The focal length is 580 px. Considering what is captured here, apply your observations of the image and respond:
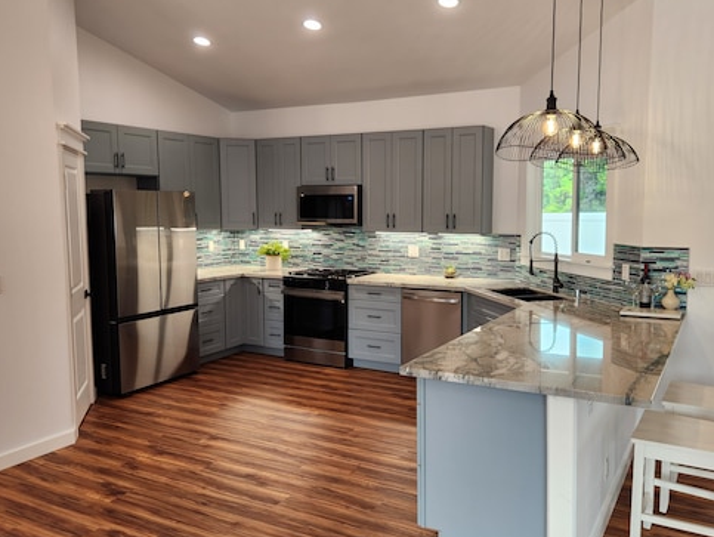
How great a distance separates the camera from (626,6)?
149 inches

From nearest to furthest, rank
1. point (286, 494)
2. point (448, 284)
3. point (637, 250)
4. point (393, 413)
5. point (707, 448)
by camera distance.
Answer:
1. point (707, 448)
2. point (286, 494)
3. point (637, 250)
4. point (393, 413)
5. point (448, 284)

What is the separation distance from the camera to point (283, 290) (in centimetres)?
608

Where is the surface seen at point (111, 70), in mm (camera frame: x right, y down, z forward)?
(-2257, -1828, 5481)

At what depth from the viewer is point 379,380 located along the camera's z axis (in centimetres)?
538

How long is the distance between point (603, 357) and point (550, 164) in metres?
2.80

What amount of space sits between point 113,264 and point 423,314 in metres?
2.69

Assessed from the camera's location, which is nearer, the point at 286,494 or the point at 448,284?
the point at 286,494

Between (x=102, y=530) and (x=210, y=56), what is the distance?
13.6ft

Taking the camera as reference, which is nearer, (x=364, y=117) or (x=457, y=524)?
(x=457, y=524)

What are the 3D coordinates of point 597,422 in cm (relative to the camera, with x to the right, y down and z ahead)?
(108, 69, 257)

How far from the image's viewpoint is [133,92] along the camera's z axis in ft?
18.7

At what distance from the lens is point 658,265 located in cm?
370

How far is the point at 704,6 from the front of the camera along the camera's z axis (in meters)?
3.44

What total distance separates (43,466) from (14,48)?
2491 mm

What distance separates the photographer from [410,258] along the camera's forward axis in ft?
20.3

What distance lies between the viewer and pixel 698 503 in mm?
2995

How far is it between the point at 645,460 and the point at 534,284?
280cm

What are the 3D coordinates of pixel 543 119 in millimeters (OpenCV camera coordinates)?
(815, -652, 2507)

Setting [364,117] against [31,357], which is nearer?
[31,357]

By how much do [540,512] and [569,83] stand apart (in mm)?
3405

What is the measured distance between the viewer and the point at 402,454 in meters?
3.68

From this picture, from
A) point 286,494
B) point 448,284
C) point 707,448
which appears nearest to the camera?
point 707,448
